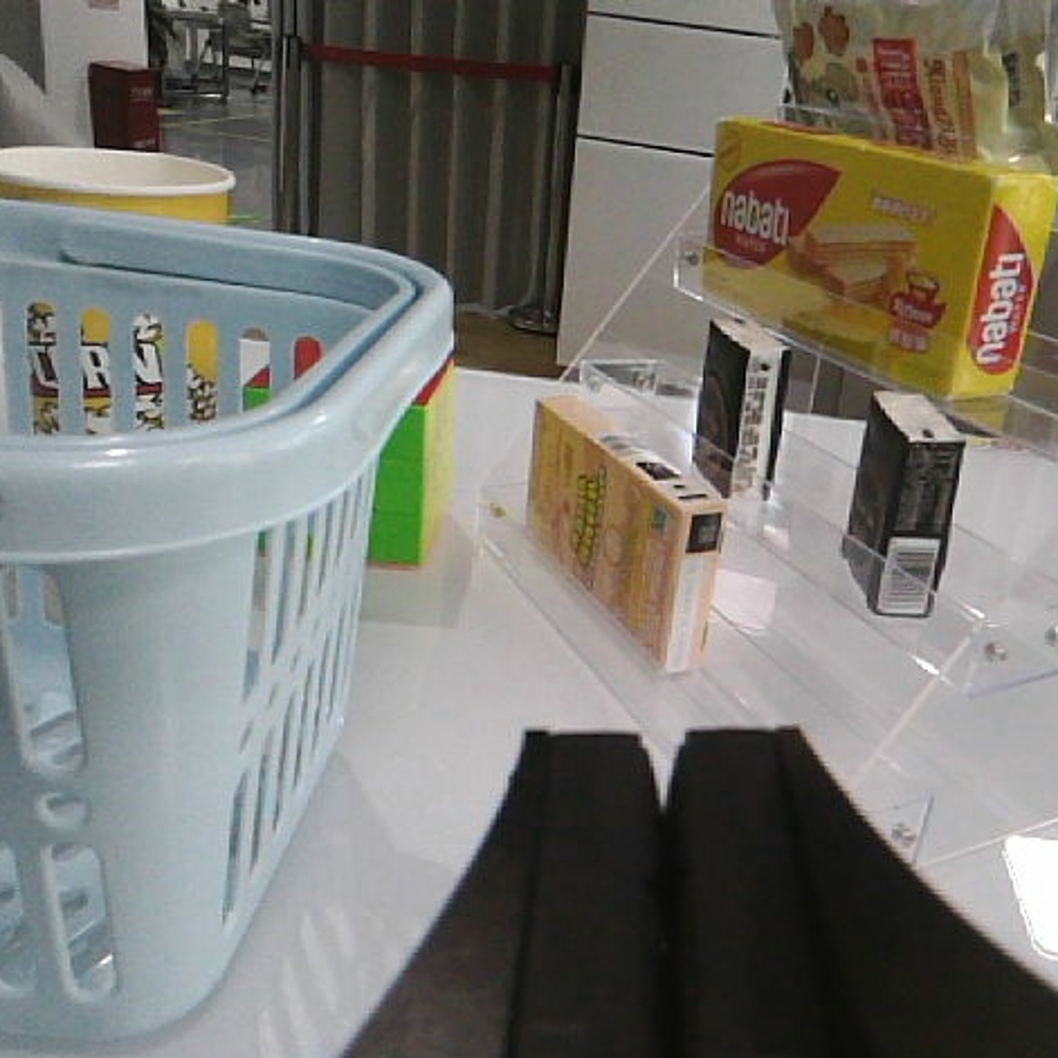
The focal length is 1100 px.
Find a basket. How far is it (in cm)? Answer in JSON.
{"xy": [131, 515], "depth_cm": 20.3}
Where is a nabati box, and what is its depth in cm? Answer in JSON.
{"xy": [883, 248], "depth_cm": 47.5}
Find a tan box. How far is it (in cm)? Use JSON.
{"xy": [625, 529], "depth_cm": 51.3}
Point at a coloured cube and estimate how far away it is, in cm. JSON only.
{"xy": [407, 459], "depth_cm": 54.8}
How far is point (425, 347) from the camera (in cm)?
32.1
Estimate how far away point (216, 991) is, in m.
0.324
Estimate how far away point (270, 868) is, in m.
0.343
